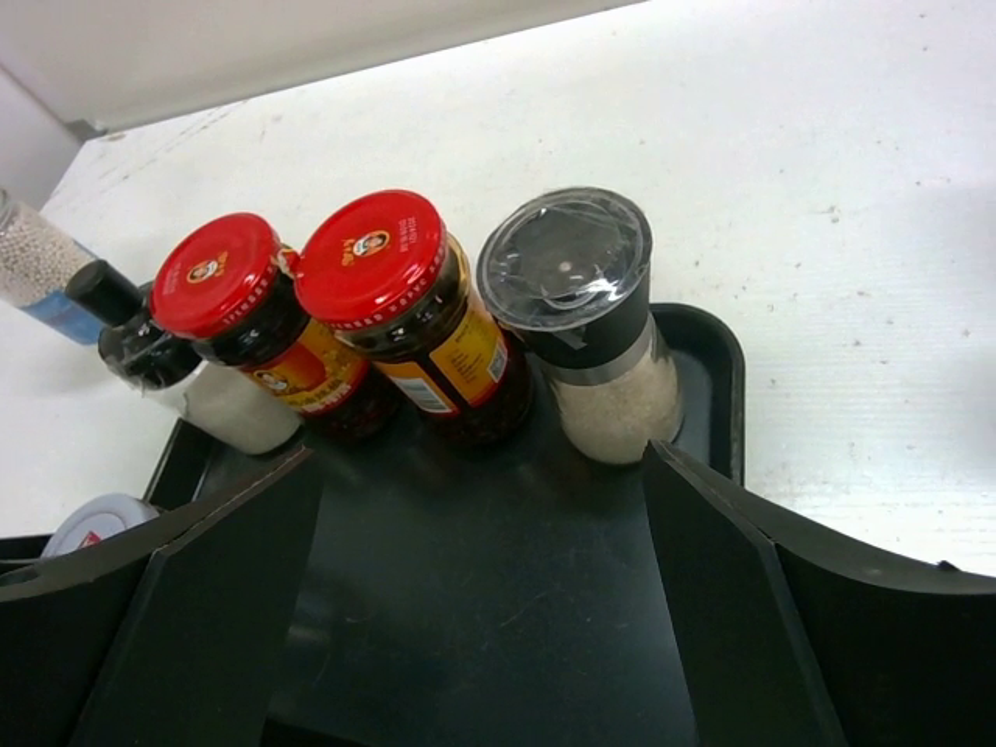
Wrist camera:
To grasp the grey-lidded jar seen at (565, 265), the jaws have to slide right.
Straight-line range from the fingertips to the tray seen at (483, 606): 0.172 m.
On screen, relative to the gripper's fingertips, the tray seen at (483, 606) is lower.
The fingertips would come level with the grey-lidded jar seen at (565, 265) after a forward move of 0.081 m.
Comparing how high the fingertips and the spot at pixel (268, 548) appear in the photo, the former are higher.
